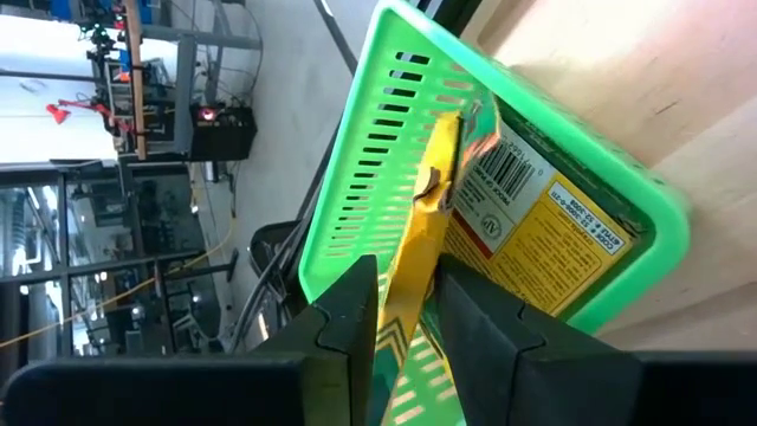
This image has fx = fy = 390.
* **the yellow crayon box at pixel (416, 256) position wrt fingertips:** Right: 0.0 inches, then up: 0.3 inches, then back: 0.0 inches.
